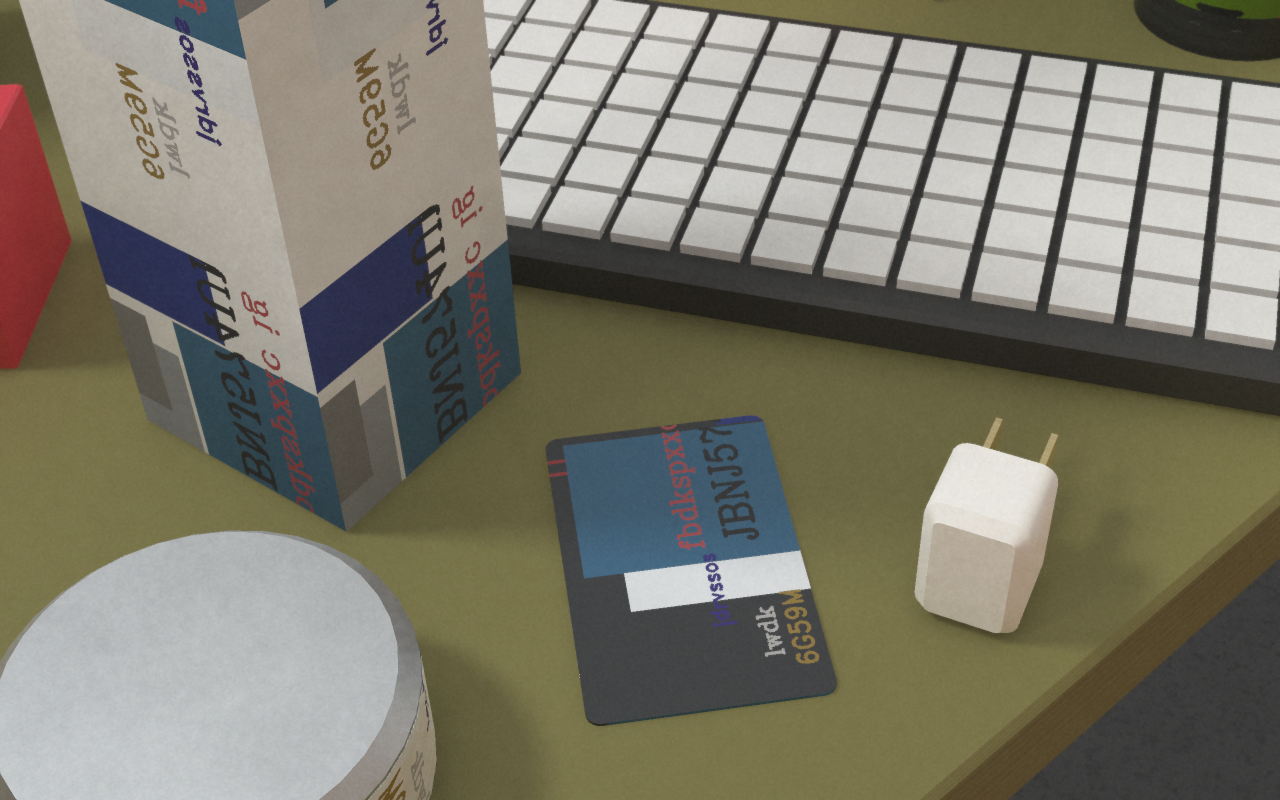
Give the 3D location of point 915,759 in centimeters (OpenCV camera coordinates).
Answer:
(5.6, 7.4, 36.4)

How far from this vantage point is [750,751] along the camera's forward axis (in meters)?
0.367

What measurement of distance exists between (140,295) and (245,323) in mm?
37

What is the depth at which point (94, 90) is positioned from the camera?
0.364 meters

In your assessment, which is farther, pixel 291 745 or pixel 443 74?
pixel 443 74

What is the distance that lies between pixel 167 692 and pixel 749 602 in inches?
5.03

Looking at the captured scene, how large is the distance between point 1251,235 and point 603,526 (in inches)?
7.34

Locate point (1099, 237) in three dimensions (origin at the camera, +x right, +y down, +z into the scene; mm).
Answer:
(119, -42, 459)

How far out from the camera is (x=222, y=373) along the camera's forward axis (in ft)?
1.326

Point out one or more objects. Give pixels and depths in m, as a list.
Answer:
- card (683, 572): 0.402 m
- keyboard (897, 191): 0.478 m

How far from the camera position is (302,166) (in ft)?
1.149

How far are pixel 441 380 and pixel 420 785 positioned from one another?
0.110m

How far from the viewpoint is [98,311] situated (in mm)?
476

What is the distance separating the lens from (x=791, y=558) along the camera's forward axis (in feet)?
1.325

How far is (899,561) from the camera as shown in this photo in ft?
1.323

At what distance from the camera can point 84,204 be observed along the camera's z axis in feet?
1.300

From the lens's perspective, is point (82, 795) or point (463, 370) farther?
point (463, 370)

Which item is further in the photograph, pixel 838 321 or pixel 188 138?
pixel 838 321
